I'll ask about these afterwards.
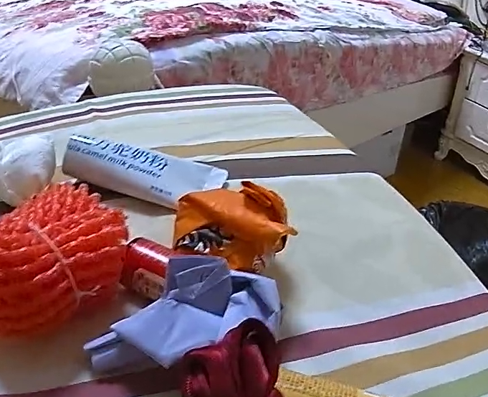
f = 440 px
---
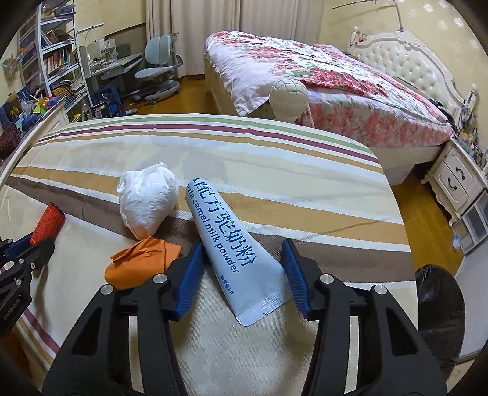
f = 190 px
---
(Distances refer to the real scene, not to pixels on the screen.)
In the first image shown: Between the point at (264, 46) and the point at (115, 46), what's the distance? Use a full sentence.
The distance of the point at (264, 46) from the point at (115, 46) is about 0.352 metres.
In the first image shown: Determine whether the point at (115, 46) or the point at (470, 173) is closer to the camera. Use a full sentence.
Of the point at (470, 173) and the point at (115, 46), the one nearer the lens is the point at (115, 46).
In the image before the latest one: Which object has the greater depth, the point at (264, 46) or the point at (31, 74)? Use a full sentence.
When the point at (264, 46) and the point at (31, 74) are compared by camera distance, the farther is the point at (264, 46).
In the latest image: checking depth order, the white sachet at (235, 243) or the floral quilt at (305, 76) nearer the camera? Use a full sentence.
Of the floral quilt at (305, 76) and the white sachet at (235, 243), the one nearer the lens is the white sachet.
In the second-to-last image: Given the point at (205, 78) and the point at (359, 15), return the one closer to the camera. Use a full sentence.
When the point at (205, 78) and the point at (359, 15) are compared by distance to the camera, the closer is the point at (205, 78).
